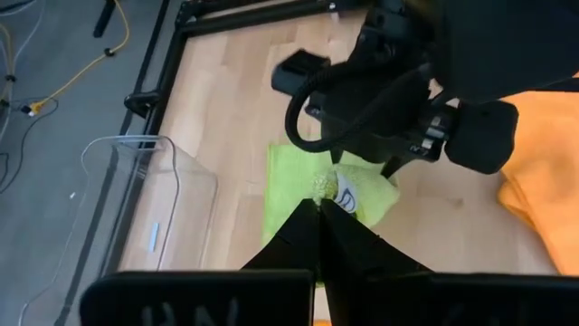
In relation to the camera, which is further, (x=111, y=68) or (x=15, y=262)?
(x=111, y=68)

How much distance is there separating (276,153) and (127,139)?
208 mm

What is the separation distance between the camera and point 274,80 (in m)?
0.244

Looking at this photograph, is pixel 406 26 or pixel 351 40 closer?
pixel 406 26

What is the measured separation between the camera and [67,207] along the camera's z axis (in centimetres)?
188.2

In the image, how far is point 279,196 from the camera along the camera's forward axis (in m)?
0.399

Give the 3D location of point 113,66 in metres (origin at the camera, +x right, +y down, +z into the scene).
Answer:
(-1.386, -0.772, 2.253)

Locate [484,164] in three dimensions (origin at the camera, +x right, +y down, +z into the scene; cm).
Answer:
(12.8, -0.1, 19.4)

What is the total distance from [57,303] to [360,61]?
1.858 feet

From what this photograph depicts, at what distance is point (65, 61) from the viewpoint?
253.6 cm

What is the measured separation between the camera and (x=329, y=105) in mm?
179

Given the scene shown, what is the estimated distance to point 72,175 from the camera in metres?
1.973

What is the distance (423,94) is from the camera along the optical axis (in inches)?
6.78

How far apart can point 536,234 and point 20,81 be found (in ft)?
12.338

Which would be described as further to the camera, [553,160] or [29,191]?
[29,191]

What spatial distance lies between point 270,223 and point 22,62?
3701mm

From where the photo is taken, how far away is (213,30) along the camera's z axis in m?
0.565

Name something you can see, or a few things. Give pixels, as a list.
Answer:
- small label (346, 192)
